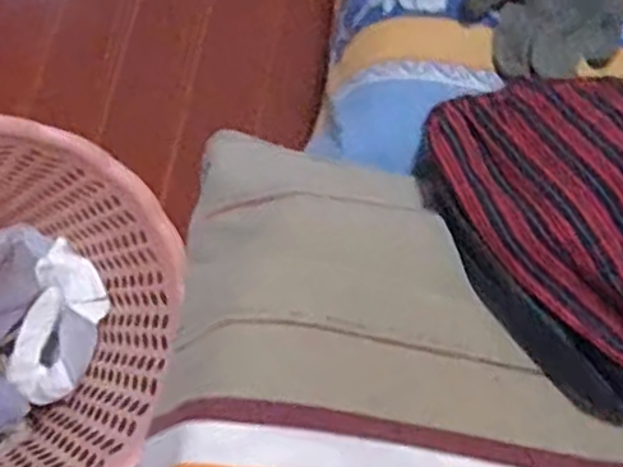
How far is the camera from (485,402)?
1.582 feet

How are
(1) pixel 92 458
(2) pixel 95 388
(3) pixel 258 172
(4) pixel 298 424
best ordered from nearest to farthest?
(4) pixel 298 424, (3) pixel 258 172, (1) pixel 92 458, (2) pixel 95 388

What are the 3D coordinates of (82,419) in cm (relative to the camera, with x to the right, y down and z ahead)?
(-18.8, 15.2, 63.0)

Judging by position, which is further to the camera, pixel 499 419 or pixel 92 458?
pixel 92 458

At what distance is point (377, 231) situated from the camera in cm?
49.5

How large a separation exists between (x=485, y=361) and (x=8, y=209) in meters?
0.428

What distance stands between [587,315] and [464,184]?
4.28 inches

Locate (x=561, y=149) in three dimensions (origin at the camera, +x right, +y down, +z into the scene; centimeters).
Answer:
(15.1, -5.0, 46.9)

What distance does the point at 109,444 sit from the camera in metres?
0.582

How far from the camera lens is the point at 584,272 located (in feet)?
1.478

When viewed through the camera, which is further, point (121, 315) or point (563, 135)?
point (121, 315)

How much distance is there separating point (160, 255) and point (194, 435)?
0.191 m

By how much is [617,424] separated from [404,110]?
0.263 metres

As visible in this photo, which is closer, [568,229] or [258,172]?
[568,229]

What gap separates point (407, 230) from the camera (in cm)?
51.0

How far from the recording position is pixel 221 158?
54.2 cm

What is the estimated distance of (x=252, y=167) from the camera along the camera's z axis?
0.526m

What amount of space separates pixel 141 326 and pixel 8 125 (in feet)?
0.639

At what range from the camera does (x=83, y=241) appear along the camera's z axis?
2.157 feet

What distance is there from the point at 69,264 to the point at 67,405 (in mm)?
119

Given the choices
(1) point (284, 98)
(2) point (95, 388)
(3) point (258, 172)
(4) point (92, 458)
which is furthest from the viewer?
(1) point (284, 98)

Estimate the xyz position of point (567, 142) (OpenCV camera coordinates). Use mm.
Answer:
(154, -55, 468)

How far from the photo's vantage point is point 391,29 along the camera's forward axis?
0.631 metres
